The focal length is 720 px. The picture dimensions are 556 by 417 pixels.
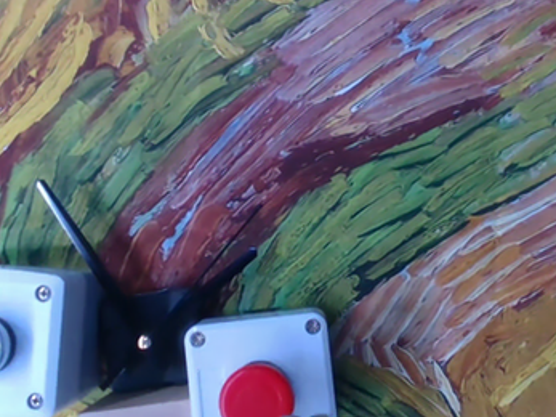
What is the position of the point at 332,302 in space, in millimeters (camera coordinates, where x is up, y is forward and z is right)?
(-55, 421, 32)

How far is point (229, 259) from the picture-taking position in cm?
42.6

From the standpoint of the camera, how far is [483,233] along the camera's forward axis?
416 mm

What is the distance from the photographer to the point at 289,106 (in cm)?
43.0

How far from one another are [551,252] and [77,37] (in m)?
0.306

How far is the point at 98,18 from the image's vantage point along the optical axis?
17.30 inches

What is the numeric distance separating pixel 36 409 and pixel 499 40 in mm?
321

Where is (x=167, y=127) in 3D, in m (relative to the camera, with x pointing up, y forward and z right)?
(0.048, 0.435, -0.065)

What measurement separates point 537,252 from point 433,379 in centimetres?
9.6

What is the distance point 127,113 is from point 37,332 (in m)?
0.143

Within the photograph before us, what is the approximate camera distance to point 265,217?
16.79 inches

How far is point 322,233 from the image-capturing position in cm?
42.4

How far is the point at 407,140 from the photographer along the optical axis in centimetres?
42.4

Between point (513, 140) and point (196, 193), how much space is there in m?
0.189

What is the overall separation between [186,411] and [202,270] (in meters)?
0.091

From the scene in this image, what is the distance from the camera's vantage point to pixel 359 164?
1.393ft

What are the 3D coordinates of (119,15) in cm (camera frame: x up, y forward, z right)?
(11.4, 43.9, -9.3)

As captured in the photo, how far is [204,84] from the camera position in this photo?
43.3 cm
